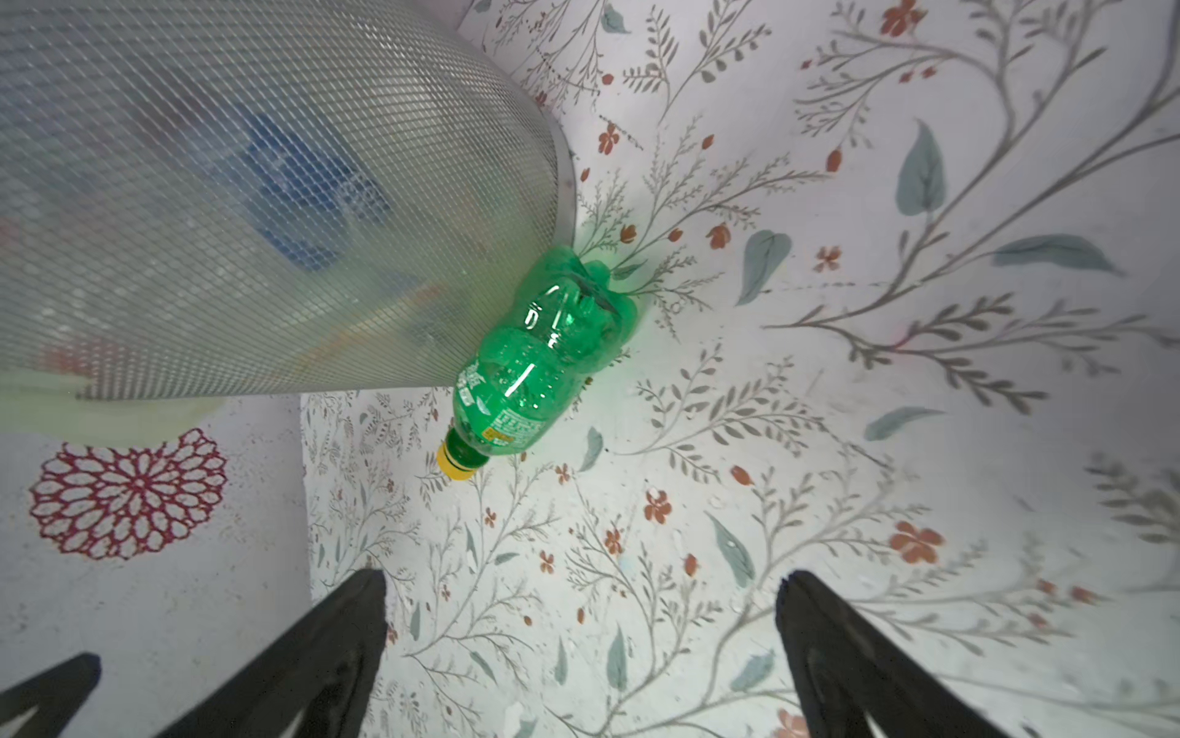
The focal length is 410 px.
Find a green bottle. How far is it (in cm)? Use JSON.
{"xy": [563, 331], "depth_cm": 20.7}
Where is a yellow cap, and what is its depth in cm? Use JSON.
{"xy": [452, 470], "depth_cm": 27.2}
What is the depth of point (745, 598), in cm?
18.3
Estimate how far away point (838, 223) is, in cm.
16.8
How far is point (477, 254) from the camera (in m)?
0.226
